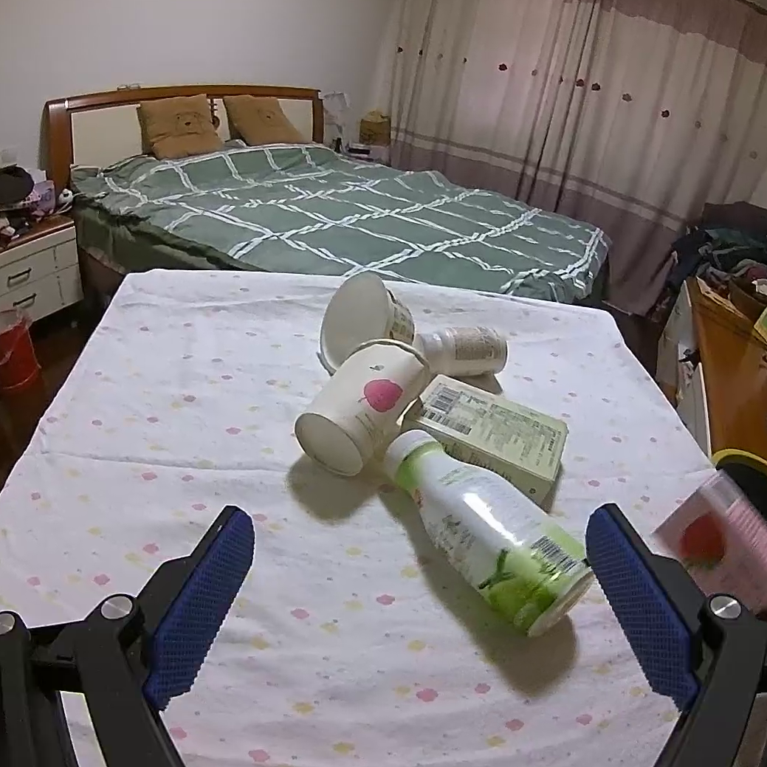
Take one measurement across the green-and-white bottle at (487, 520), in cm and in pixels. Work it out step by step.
Physical span ≈ 5.8 cm
Edges: (450, 563), (515, 488)
Span in the image = √((515 - 450)² + (563 - 488)²) = 99 px
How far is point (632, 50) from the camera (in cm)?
206.5
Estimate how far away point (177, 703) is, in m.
0.160
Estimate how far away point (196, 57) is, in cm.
174.5
